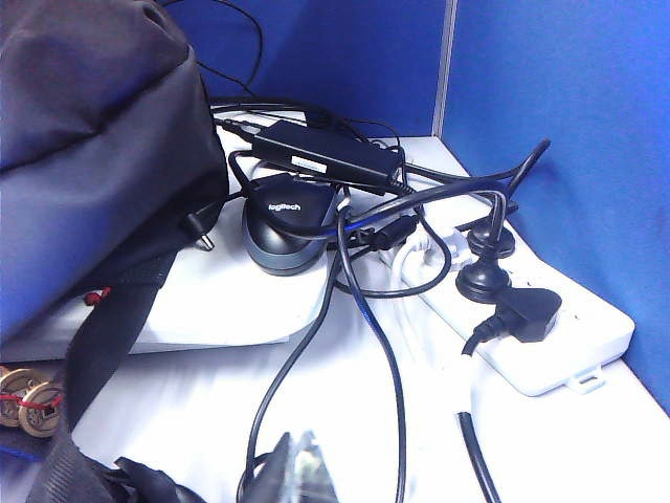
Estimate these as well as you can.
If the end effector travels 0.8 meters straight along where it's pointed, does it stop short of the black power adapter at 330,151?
No
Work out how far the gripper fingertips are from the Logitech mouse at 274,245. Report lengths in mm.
202 millimeters
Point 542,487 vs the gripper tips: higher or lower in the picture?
Lower
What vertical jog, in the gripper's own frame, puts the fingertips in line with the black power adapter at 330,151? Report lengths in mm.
60 millimeters down
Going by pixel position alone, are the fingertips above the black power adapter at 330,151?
No
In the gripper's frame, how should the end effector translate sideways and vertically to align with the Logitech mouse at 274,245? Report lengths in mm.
36 millimeters left; 68 millimeters down
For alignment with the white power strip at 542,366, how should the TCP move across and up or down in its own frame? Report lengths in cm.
13.1 centimeters right; 13.6 centimeters down
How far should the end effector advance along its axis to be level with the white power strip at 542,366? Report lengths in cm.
15.7 centimeters
